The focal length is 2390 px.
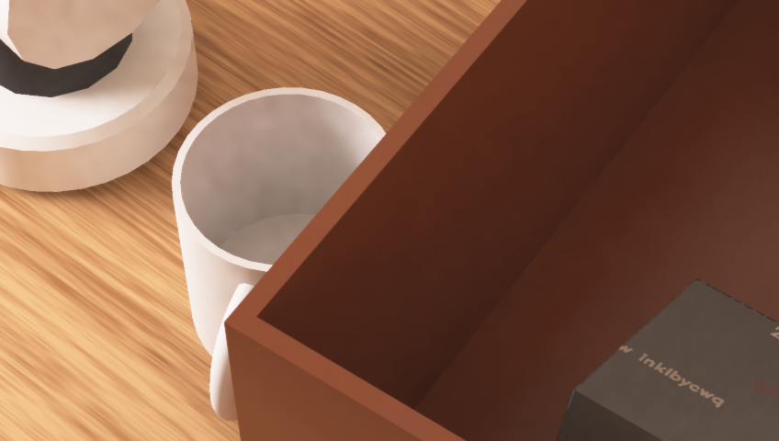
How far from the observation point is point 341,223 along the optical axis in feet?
2.401

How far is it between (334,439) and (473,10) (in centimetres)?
31.8

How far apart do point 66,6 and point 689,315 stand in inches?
9.84

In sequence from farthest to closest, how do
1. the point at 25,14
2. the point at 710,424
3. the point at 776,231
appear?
1. the point at 776,231
2. the point at 25,14
3. the point at 710,424

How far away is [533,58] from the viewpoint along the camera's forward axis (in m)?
0.809

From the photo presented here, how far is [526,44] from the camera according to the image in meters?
0.797

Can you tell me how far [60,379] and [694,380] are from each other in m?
0.249

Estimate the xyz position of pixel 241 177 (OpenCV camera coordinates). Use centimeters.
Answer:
(-5.6, -1.6, 90.4)

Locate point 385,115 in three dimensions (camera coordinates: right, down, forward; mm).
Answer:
(-2, -42, 965)

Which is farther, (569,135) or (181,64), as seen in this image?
(181,64)

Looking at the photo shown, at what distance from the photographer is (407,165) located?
0.756 meters

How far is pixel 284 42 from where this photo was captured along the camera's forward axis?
98.7 centimetres

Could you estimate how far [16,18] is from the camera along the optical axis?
848mm

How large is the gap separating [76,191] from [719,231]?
0.253 m

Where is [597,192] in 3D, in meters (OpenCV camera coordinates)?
(0.082, -0.011, 0.937)

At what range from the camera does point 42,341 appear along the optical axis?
2.974 feet

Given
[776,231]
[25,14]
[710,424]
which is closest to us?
[710,424]

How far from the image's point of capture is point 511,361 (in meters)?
0.894

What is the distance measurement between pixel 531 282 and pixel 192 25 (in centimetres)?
19.0

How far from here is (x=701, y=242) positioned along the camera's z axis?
0.923 metres

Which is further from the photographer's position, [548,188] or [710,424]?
[548,188]

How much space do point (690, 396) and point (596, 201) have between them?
0.168 m
